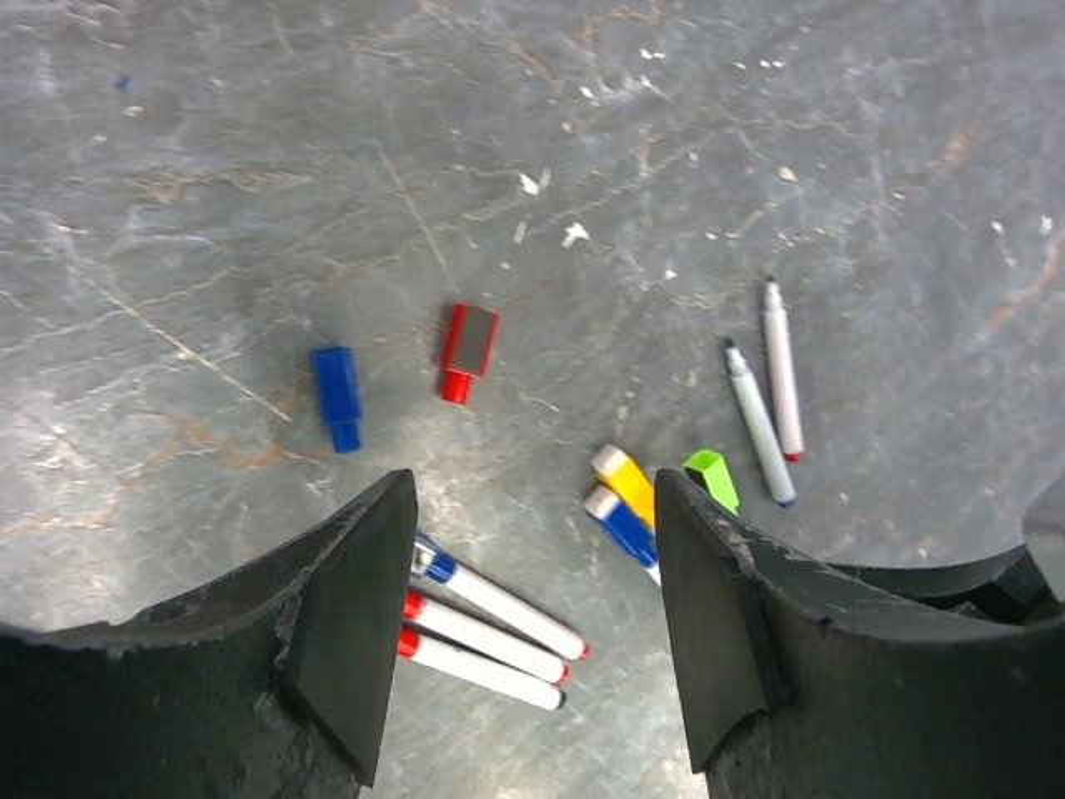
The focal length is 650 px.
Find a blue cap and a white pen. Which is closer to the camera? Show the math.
Blue cap: pixel (335, 365), depth ≈ 19.9 cm
White pen: pixel (752, 406), depth ≈ 28.4 cm
Comparison: 19.9 < 28.4
Closer: blue cap
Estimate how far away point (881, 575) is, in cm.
22.7
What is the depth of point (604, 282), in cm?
25.2
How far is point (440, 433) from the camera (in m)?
0.230
